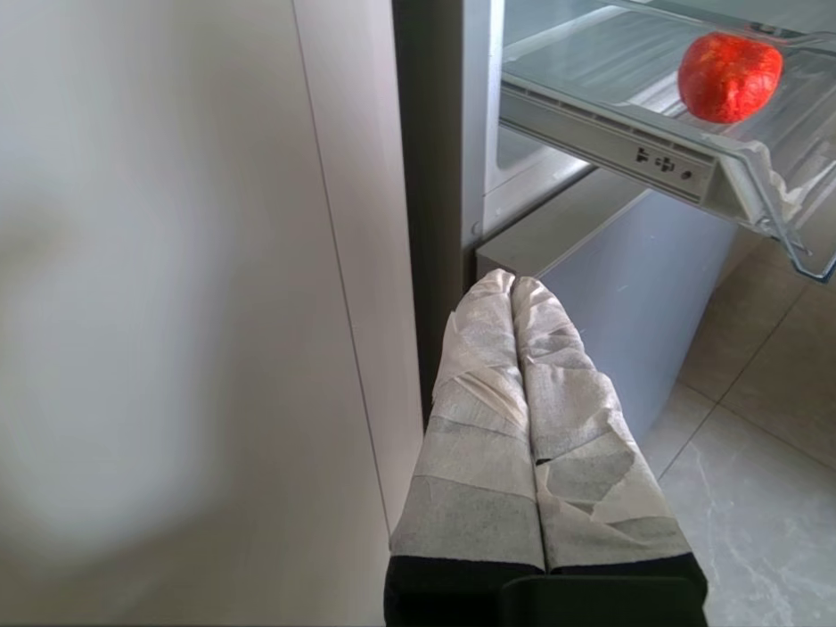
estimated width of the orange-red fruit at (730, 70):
8 cm
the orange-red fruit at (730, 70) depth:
46 cm
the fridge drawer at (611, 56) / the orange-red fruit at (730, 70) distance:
14 cm
